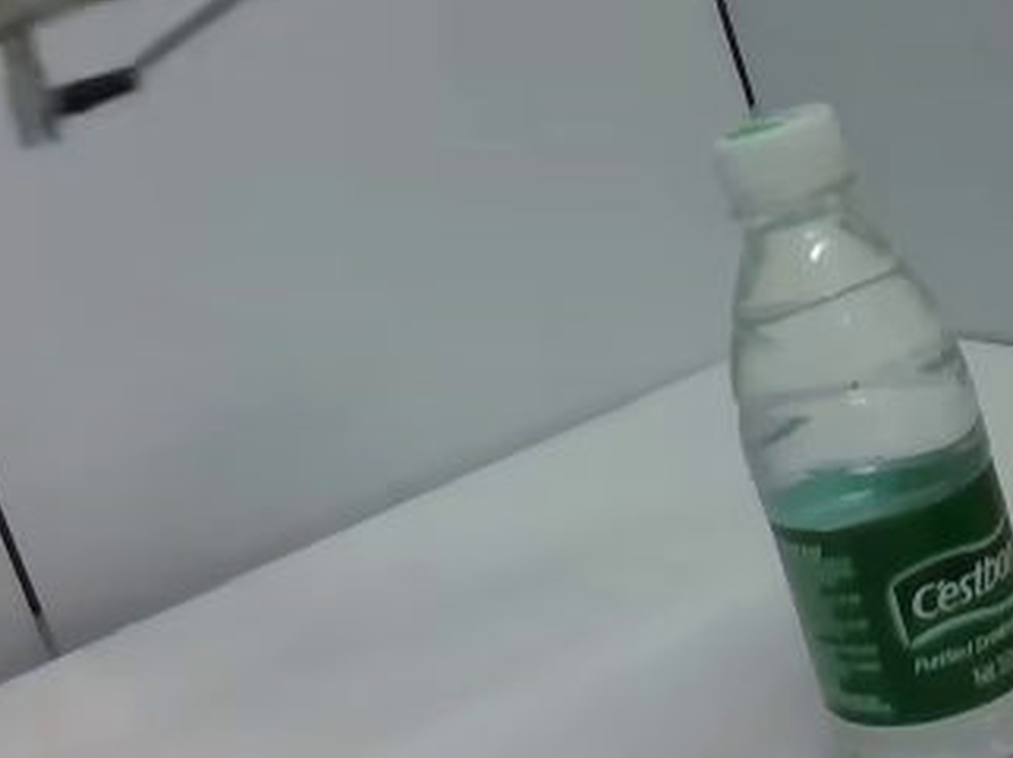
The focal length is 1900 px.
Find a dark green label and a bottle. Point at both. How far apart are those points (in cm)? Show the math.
Dark green label: at (913, 592), depth ≈ 45.5 cm
Bottle: at (860, 410), depth ≈ 44.9 cm
Difference in the image plane ≈ 4.6 cm
Depth difference = 45.5 - 44.9 = 0.6 cm
Straight-line distance = √(difference in the image plane² + depth difference²) = √(4.6² + 0.6²) = 4.6 cm
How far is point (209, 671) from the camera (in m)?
0.741
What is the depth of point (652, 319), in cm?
93.8
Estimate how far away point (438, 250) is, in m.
0.884
